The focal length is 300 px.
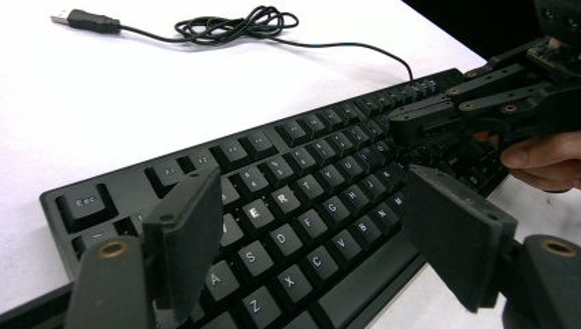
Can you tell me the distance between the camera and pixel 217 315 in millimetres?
125

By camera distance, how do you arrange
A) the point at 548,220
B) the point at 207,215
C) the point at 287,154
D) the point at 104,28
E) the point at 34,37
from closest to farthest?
the point at 207,215, the point at 287,154, the point at 34,37, the point at 104,28, the point at 548,220

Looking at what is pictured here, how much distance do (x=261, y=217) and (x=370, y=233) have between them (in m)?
0.06

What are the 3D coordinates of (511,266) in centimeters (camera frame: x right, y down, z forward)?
(4.8, 2.2, 6.4)

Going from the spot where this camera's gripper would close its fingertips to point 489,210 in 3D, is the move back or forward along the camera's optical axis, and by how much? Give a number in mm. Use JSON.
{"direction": "back", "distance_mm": 43}

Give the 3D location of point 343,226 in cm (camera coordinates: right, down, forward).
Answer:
(3.0, 3.6, 17.1)

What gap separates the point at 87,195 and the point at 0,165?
2.33 inches

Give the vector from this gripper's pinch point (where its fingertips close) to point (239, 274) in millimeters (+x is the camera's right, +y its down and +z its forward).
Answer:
(-33, 43, 24)

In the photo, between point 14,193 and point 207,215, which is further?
point 14,193

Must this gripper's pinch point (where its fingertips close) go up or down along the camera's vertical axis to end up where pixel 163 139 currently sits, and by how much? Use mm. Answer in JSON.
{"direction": "up", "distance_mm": 24}

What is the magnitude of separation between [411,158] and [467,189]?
0.15 m

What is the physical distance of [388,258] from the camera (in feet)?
0.54

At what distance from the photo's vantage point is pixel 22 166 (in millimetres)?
151

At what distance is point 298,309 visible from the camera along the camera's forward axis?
0.14 metres

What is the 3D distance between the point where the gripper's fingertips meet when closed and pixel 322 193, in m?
0.06

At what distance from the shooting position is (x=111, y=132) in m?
0.18

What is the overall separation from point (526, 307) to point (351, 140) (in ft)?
0.54

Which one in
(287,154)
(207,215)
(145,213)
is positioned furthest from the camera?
(287,154)

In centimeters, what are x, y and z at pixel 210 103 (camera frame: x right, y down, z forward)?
(-6.0, -4.6, 22.4)

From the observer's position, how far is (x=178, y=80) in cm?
22.9

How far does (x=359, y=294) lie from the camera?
0.481 feet

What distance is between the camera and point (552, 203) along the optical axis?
0.28 m

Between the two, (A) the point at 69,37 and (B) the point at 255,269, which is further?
(A) the point at 69,37

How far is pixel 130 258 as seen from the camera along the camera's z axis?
61 mm

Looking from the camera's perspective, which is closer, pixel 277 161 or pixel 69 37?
pixel 277 161

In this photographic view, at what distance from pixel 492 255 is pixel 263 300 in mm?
93

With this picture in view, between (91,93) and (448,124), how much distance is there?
236 mm
